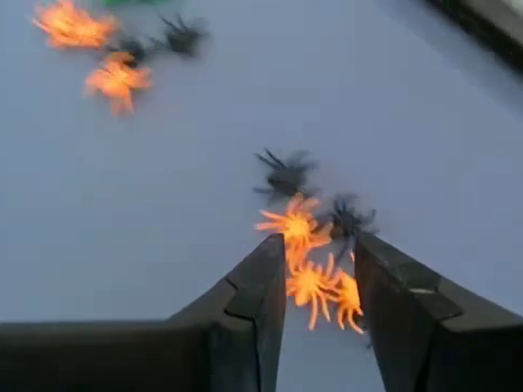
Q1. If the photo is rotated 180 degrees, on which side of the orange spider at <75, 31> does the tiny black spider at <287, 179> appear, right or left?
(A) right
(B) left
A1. B

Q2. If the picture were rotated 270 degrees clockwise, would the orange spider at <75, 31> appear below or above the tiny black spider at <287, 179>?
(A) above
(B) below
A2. B

